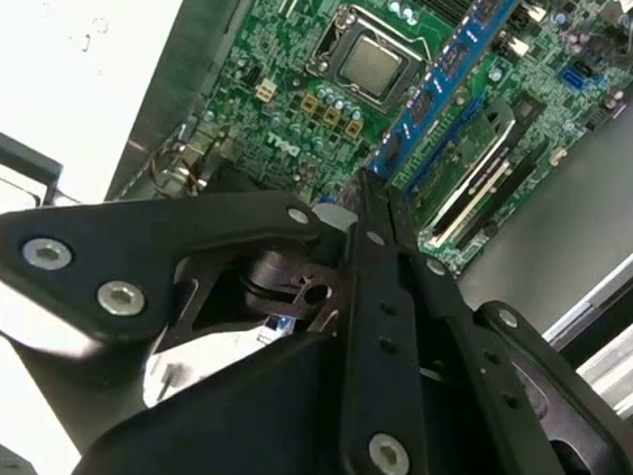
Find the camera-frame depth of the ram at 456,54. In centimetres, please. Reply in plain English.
The camera is separated from the ram at 456,54 by 16.6 centimetres.
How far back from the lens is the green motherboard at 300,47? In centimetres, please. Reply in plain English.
The distance between the lens and the green motherboard at 300,47 is 35.2 centimetres.
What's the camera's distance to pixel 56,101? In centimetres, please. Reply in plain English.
Measured from the camera, pixel 56,101 is 23.7 centimetres away.
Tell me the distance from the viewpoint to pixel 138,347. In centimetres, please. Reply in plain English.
Along the camera's viewing axis, pixel 138,347 is 7.2 centimetres out.
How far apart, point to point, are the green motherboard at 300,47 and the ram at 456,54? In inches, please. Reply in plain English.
The direct distance between the green motherboard at 300,47 and the ram at 456,54 works out to 8.1 inches.
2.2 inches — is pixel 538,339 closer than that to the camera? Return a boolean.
False
